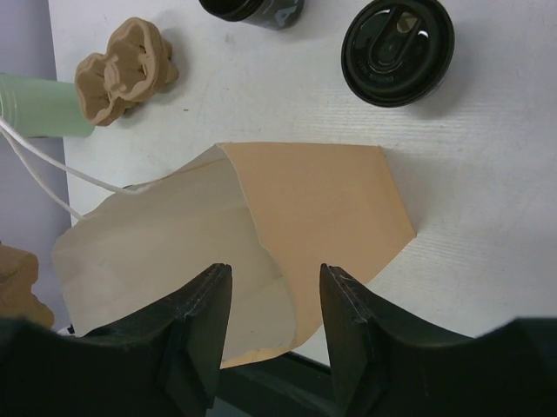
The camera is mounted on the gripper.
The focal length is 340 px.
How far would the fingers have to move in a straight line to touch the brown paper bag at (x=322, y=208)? Approximately 7.6 cm
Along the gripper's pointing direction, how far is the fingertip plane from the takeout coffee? Approximately 18.9 cm
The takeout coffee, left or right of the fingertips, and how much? Right 9.8 cm
